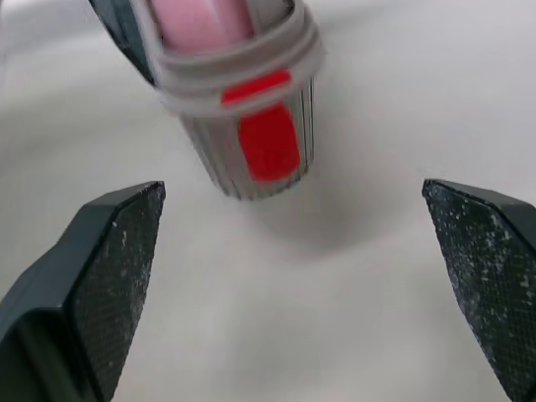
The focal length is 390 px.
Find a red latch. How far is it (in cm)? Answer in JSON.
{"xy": [271, 141], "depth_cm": 11.6}
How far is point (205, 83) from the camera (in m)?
0.109
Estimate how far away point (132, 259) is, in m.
0.078
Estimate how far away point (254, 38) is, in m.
0.110
